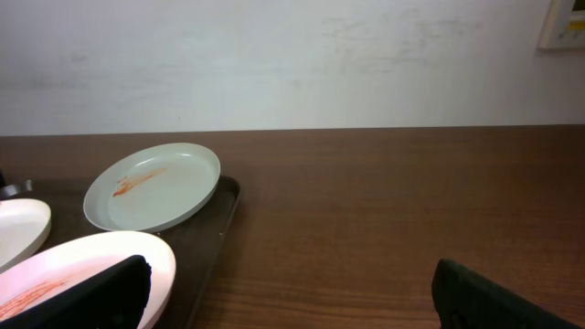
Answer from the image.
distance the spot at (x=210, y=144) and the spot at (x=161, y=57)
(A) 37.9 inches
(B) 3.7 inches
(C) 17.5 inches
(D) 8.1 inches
(D) 8.1 inches
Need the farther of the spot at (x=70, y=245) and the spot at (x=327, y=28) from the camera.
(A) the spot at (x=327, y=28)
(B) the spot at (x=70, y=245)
(A) the spot at (x=327, y=28)
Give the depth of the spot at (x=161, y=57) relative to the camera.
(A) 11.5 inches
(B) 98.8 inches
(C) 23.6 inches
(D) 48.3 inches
(C) 23.6 inches
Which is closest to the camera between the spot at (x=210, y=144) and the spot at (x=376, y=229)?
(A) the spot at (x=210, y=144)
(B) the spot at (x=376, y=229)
(B) the spot at (x=376, y=229)
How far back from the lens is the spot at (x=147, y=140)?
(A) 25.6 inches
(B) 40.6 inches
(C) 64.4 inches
(A) 25.6 inches
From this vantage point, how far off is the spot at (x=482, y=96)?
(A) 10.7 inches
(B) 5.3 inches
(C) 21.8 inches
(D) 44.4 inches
(C) 21.8 inches
